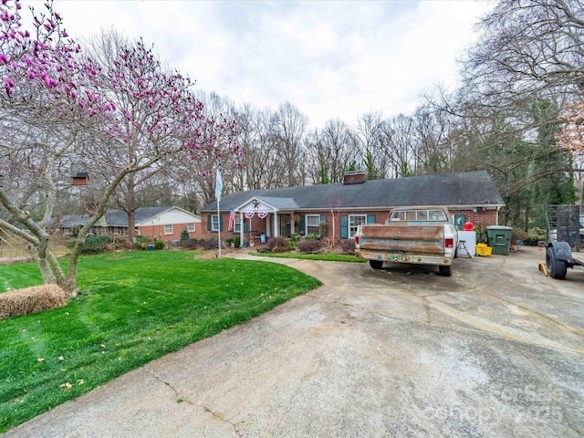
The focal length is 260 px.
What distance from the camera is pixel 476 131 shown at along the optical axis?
38.9 feet

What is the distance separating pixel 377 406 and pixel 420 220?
7579 millimetres

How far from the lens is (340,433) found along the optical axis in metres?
1.91

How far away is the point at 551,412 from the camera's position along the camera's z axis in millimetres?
2107

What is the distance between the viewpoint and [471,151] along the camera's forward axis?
1419 cm

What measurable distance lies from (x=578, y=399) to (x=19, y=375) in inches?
210

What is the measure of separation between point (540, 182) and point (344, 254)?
14659 mm

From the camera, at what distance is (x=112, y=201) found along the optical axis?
18547 millimetres

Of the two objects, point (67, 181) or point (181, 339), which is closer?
point (181, 339)

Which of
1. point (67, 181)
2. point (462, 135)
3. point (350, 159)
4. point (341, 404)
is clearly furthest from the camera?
point (350, 159)

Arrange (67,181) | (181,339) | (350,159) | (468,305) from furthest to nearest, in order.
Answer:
(350,159) > (67,181) > (468,305) > (181,339)

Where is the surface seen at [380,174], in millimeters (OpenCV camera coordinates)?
(9581, -4815, 28141)

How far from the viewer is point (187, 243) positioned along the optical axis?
17.7m

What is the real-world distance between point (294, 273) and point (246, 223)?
35.2ft

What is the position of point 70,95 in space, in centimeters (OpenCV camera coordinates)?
(-302, -169, 354)

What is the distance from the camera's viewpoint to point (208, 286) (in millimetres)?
5898

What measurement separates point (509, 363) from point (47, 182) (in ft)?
26.9

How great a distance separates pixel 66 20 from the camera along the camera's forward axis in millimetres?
3973

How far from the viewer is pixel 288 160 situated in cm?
2931

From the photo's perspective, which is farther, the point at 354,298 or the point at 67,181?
the point at 67,181

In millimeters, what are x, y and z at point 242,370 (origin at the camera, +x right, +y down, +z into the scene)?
(-531, 1621, 2760)

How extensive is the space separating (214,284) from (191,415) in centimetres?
415

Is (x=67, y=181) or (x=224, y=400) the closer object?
(x=224, y=400)
